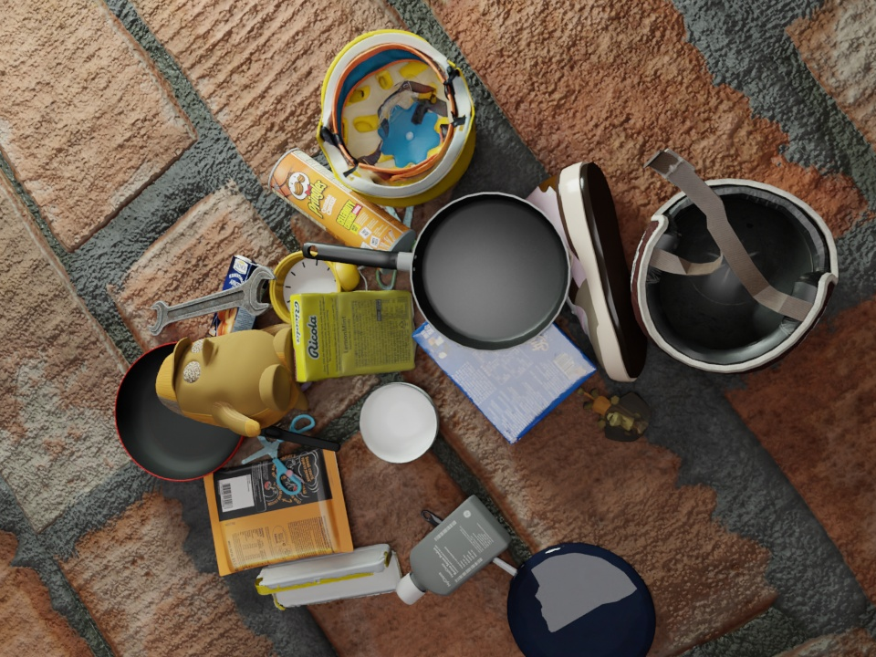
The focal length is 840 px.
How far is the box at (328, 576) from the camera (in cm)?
122.6
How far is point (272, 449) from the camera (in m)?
1.251
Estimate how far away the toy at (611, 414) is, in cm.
111.8
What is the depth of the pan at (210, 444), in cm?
126.4
